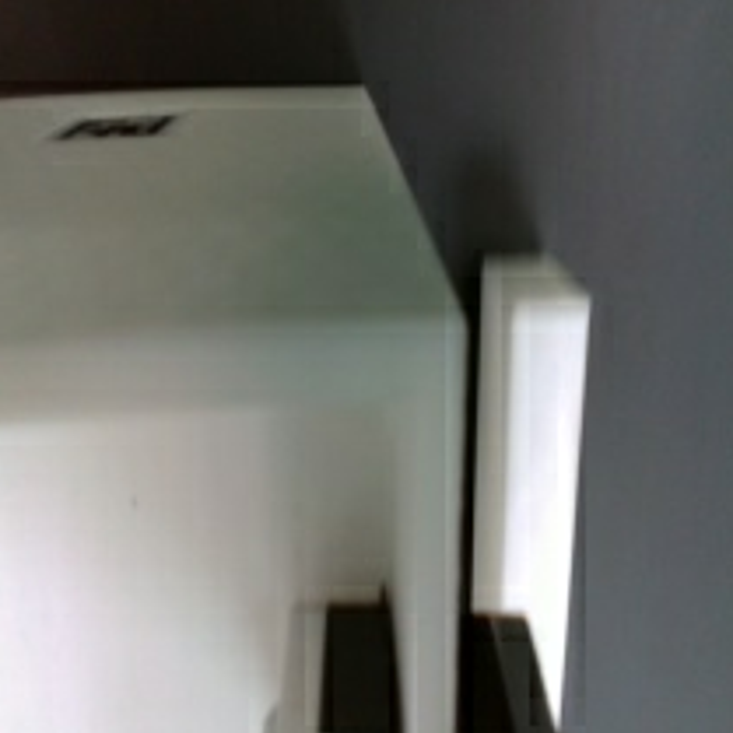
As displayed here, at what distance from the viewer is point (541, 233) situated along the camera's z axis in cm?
17.5

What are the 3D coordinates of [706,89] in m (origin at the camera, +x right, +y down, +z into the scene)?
(0.104, -0.048, 0.170)

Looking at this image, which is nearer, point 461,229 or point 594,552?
point 461,229

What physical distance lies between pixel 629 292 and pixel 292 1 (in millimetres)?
118

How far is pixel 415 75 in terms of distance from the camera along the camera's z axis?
163 millimetres

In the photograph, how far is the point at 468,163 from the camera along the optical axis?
16.9 centimetres

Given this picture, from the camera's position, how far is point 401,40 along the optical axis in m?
0.160

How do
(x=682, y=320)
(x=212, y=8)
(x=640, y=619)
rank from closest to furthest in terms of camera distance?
(x=212, y=8), (x=682, y=320), (x=640, y=619)

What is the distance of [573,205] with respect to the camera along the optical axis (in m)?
0.174

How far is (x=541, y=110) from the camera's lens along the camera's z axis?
167 mm

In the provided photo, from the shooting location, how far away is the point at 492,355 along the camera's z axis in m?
0.166

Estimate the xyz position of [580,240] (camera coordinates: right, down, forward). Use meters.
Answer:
(0.068, -0.023, 0.176)

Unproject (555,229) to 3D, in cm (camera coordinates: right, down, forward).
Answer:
(6.0, -2.4, 17.5)

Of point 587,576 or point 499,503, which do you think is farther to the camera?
point 587,576

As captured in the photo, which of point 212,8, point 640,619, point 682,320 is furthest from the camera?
point 640,619

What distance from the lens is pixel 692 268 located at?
0.181 m

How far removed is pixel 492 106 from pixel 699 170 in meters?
0.068

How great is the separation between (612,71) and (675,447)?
0.078 m

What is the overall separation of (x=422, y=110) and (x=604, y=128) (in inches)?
2.23

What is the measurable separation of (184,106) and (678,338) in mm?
162

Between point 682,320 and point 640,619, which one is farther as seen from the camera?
point 640,619

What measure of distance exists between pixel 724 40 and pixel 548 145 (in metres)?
0.055

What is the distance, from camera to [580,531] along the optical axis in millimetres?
197
